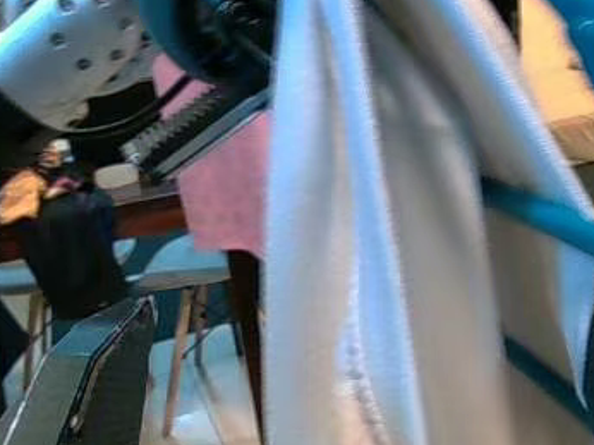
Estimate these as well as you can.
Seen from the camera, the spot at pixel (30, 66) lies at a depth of 9.9 in.
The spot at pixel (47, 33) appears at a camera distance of 9.7 in.
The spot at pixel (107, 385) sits 3.3 in from the camera.
